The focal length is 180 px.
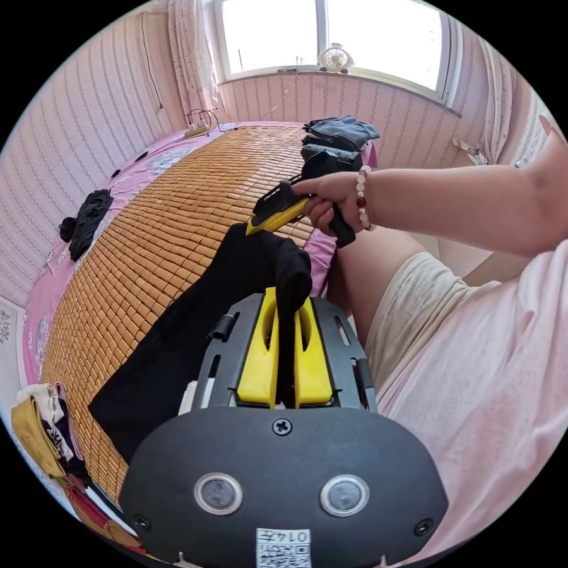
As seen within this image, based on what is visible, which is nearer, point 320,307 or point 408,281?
point 320,307

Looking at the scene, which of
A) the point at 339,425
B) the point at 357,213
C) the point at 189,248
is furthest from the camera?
the point at 189,248

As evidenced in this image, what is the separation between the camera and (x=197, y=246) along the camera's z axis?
38.8 cm

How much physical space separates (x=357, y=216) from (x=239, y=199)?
0.373 meters

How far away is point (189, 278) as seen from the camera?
1.134ft

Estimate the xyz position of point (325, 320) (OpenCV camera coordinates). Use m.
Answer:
(0.022, 0.019, 0.092)

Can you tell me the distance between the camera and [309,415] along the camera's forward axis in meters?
0.047

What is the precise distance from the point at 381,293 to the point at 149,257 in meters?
0.537

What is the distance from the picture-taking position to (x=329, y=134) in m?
0.536

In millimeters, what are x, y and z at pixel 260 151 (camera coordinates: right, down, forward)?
(-102, -548, 616)

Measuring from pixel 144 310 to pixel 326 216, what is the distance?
399mm

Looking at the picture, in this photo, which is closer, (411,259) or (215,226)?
(411,259)

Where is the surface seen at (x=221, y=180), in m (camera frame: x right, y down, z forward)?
(-0.215, -0.350, 0.524)

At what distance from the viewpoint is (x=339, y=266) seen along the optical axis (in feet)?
1.244

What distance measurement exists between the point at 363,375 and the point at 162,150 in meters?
1.586

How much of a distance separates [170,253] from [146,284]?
9.7 cm

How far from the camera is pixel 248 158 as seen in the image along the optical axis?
0.592 meters

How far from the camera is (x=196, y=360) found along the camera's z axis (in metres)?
0.260

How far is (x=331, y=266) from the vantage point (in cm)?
39.8

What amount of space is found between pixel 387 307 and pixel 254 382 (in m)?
0.218

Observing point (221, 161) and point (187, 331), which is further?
point (221, 161)

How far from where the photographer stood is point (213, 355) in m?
0.073

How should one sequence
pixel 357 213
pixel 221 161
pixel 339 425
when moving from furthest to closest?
1. pixel 221 161
2. pixel 357 213
3. pixel 339 425
